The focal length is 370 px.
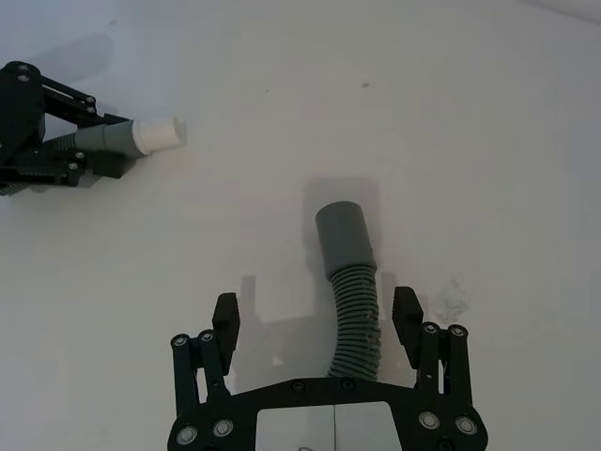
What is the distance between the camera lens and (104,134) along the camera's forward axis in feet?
0.840

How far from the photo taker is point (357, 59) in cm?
30.3

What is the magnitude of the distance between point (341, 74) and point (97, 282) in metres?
0.237

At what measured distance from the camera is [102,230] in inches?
10.17

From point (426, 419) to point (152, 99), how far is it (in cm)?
30.4

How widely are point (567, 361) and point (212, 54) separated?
1.115 ft

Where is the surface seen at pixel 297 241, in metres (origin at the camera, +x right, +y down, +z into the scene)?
(-0.003, 0.010, 0.242)

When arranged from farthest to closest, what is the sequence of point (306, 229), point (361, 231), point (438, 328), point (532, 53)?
point (532, 53)
point (306, 229)
point (361, 231)
point (438, 328)

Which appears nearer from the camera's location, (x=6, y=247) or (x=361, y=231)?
(x=361, y=231)

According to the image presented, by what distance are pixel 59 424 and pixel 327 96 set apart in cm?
27.8

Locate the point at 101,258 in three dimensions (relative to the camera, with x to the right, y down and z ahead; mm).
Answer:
(-136, 23, 249)

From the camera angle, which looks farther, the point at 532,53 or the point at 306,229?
the point at 532,53

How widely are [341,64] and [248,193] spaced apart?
0.449 ft

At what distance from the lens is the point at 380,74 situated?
294 mm

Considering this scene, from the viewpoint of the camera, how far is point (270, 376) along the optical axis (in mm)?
210

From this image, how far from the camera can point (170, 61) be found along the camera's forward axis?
32.2 centimetres

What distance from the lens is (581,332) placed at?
207 millimetres

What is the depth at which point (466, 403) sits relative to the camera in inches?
4.24

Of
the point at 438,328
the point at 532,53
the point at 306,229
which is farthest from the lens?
the point at 532,53

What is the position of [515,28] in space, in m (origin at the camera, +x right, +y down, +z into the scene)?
(0.178, -0.164, 0.305)

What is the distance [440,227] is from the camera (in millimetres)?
237

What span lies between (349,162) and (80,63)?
10.50 inches
